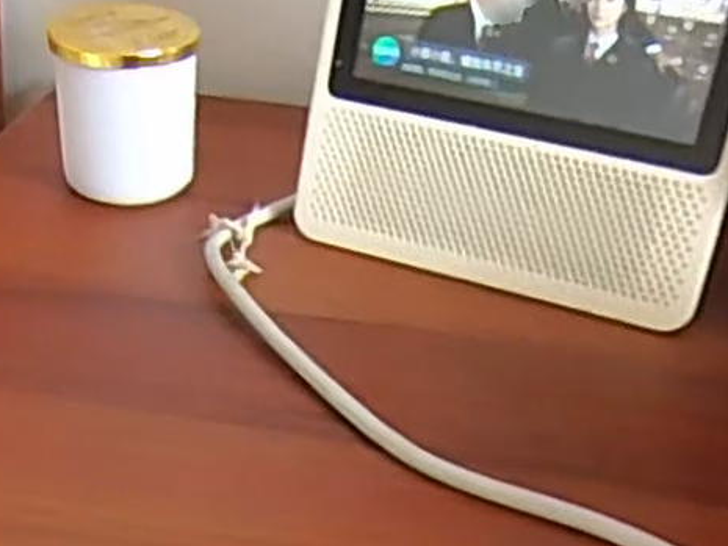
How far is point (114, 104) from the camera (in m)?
0.548
